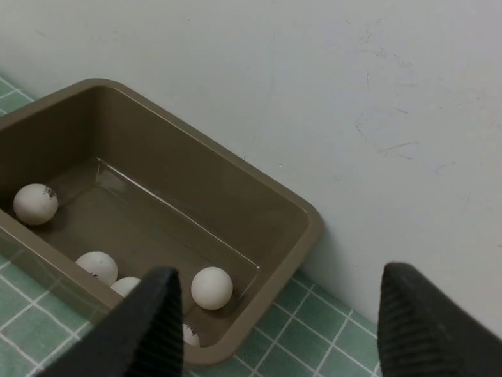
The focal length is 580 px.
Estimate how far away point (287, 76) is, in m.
0.554
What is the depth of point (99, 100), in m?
0.653
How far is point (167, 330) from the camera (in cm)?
10.2
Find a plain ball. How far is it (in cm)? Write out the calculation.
Pixel: (212, 286)
Endpoints: (212, 267), (212, 310)
Size in pixels = 310 − 267 = 43 px
Physical size ≈ 4.0 cm
Depth = focal length × physical size / size in pixels = 580 × 4.0 / 43 = 54.0 cm
